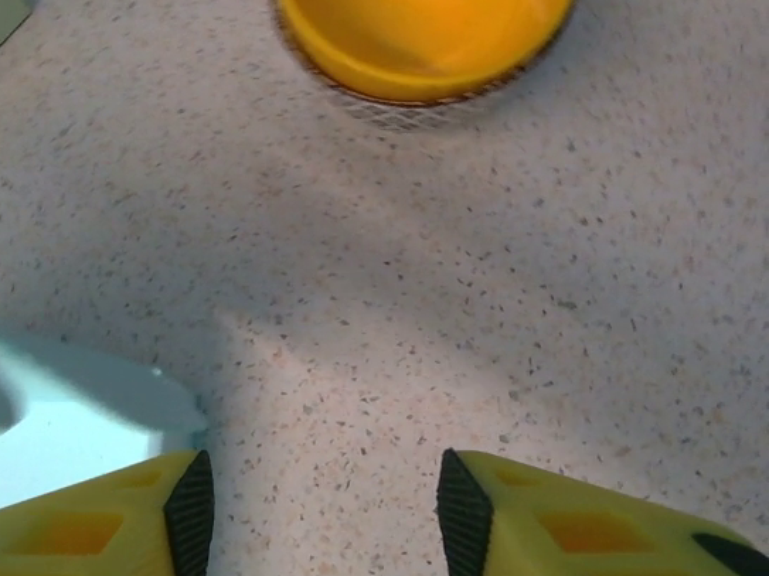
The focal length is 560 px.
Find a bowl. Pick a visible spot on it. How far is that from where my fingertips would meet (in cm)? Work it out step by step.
Where the fingertips would meet: at (326, 477), depth ≈ 9.3 cm
Bowl: at (411, 14), depth ≈ 22.8 cm
Ahead = object depth - fingertip depth = 22.8 - 9.3 = 13.5 cm
Right of the fingertips ≈ 3.7 cm
Down from the fingertips ≈ -14.1 cm
Total distance = √(ahead² + right² + down²) = √(13.5² + 3.7² + (-14.1)²) = 19.9 cm
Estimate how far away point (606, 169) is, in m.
0.244
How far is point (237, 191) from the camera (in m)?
0.262
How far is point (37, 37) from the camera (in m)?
0.308
